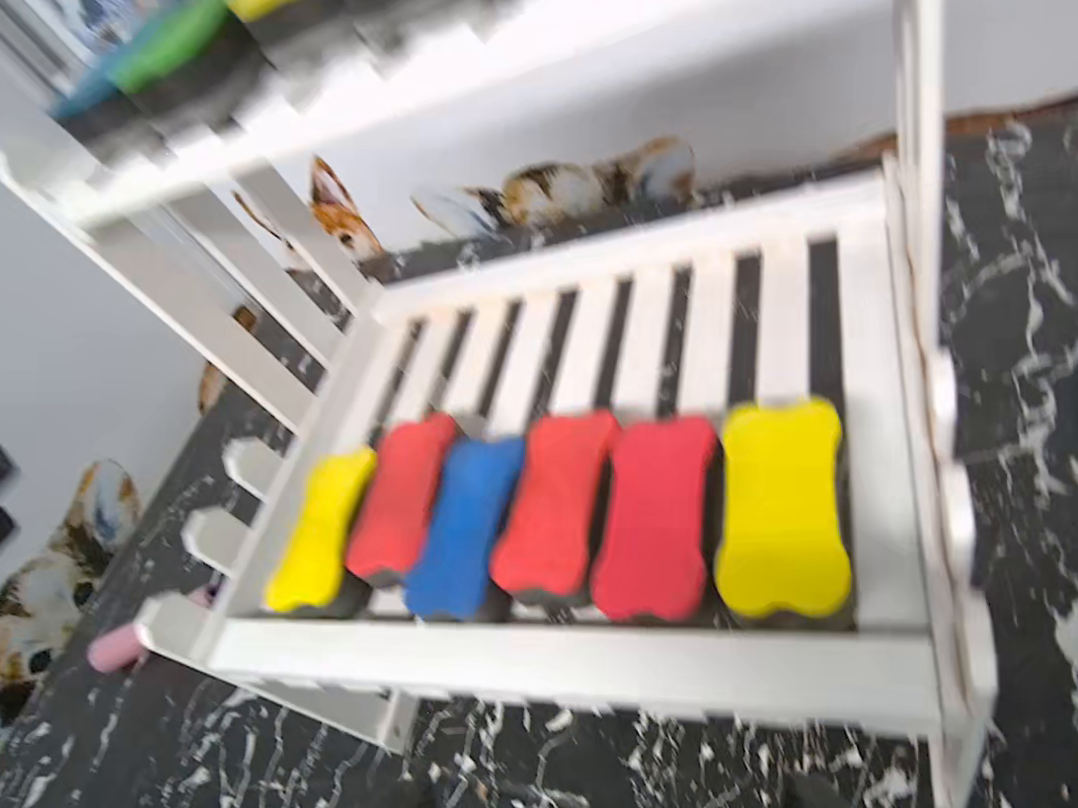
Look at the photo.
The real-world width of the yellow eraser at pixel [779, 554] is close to 3.4 cm.
